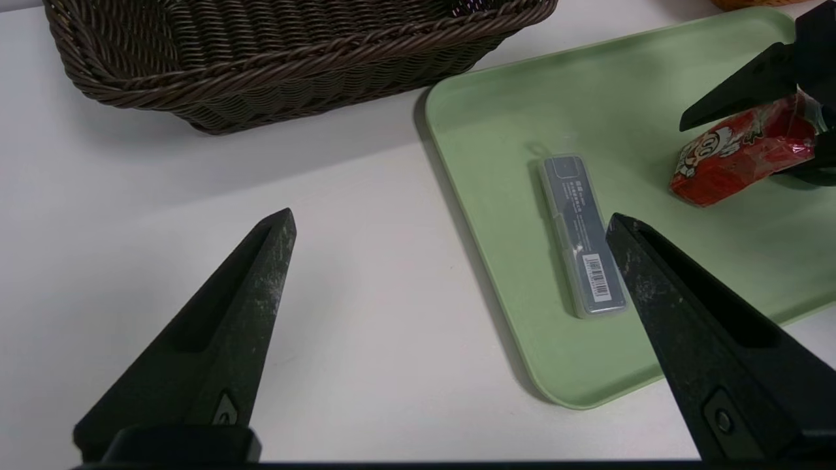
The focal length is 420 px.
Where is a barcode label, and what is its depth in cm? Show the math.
Location: (596, 276)
Edges: (590, 254), (603, 301)
Span in the image = √((603 − 590)² + (301 − 254)²) = 49 px
Actual span ≈ 3.4 cm
Depth = focal length × actual span / span in the image = 420 × 3.4 / 49 = 29.1 cm
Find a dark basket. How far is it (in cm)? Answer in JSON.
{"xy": [242, 64], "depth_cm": 23.1}
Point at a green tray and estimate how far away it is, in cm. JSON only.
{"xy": [593, 100], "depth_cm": 36.3}
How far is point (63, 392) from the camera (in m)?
0.261
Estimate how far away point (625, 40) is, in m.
0.380
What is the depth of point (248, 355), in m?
0.088
